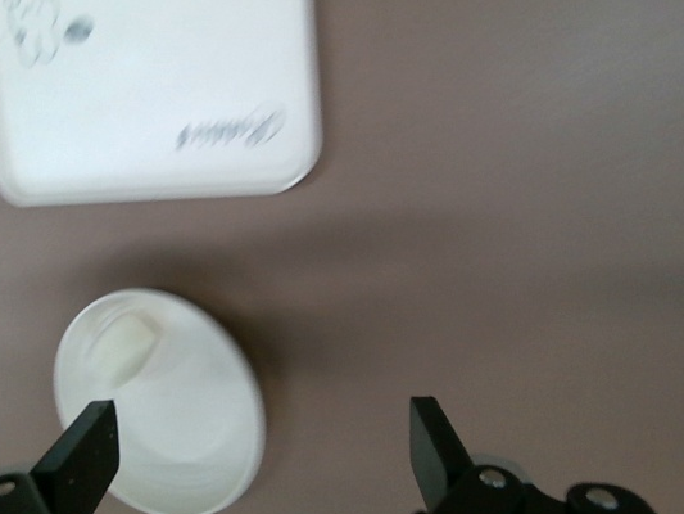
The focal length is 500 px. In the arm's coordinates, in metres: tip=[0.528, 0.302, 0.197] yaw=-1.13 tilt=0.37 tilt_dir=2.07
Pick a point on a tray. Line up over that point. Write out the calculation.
Tray: at (154, 58)
Spot straight below the gripper: (379, 275)
Error right in the image ≈ -0.170 m
Error up in the image ≈ 0.158 m
Image right, in the arm's axes = (cos(yaw), sin(yaw)) = (cos(-1.13), sin(-1.13)) = (0.427, -0.904)
Image up, in the arm's axes = (-sin(yaw), cos(yaw)) = (0.904, 0.427)
Move = error right · image right + error up · image up = -0.170 · (0.427, -0.904) + 0.158 · (0.904, 0.427) = (0.070, 0.221) m
Target = tip + move = (0.528, 0.302) + (0.070, 0.221) = (0.598, 0.523) m
Distance to move = √(0.070² + 0.221²) = 0.232 m
Lined up before the move (within 0.02 m)? 0.232 ≥ 0.02, so no
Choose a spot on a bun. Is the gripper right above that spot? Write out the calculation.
Bun: at (121, 346)
Spot straight below the gripper: (379, 275)
Error right in the image ≈ -0.209 m
Error up in the image ≈ -0.070 m
Image right, in the arm's axes = (cos(yaw), sin(yaw)) = (cos(-1.13), sin(-1.13)) = (0.427, -0.904)
Image up, in the arm's axes = (-sin(yaw), cos(yaw)) = (0.904, 0.427)
Move = error right · image right + error up · image up = -0.209 · (0.427, -0.904) + (-0.070) · (0.904, 0.427) = (-0.153, 0.159) m
Target = tip + move = (0.528, 0.302) + (-0.153, 0.159) = (0.375, 0.461) m
Distance to move = √((-0.153)² + 0.159²) = 0.221 m
Lined up (within 0.02 m)? 0.221 ≥ 0.02, so no
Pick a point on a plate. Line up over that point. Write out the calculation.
Plate: at (185, 431)
Spot straight below the gripper: (379, 275)
Error right in the image ≈ -0.156 m
Error up in the image ≈ -0.139 m
Image right, in the arm's axes = (cos(yaw), sin(yaw)) = (cos(-1.13), sin(-1.13)) = (0.427, -0.904)
Image up, in the arm's axes = (-sin(yaw), cos(yaw)) = (0.904, 0.427)
Move = error right · image right + error up · image up = -0.156 · (0.427, -0.904) + (-0.139) · (0.904, 0.427) = (-0.192, 0.082) m
Target = tip + move = (0.528, 0.302) + (-0.192, 0.082) = (0.336, 0.384) m
Distance to move = √((-0.192)² + 0.082²) = 0.209 m
Lined up before the move (within 0.02 m)? 0.209 ≥ 0.02, so no
